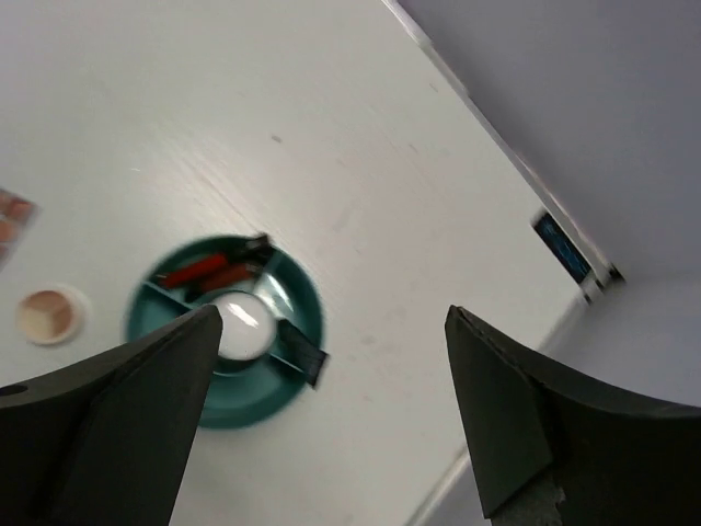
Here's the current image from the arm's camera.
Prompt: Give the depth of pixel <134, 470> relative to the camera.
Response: 4 inches

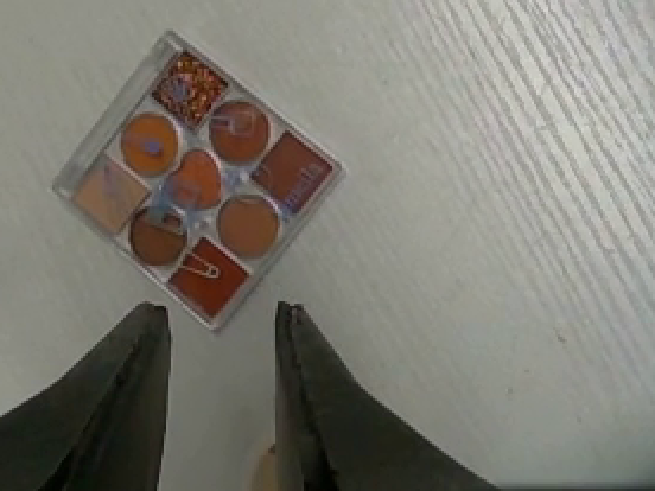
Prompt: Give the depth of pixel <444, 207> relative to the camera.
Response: 11 inches

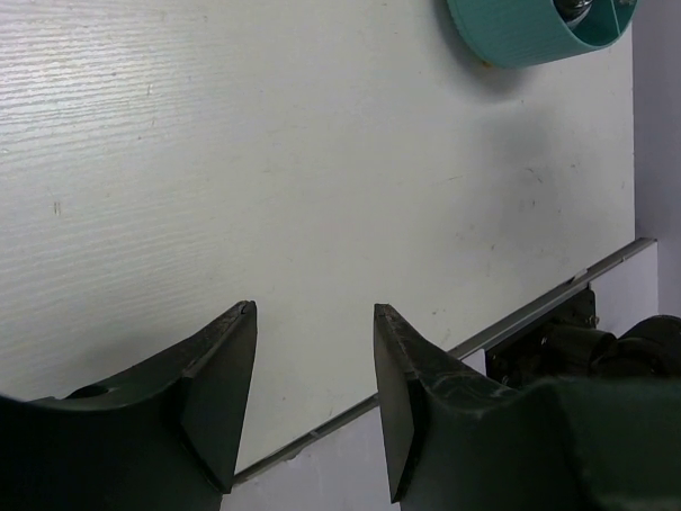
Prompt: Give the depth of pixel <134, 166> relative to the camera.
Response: 10 inches

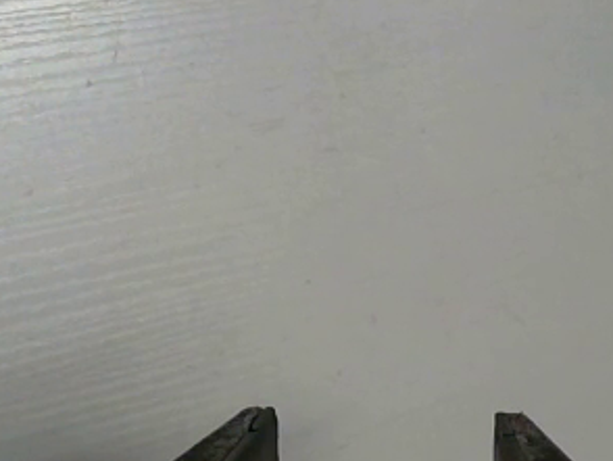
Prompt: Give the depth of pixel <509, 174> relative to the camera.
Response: 13 inches

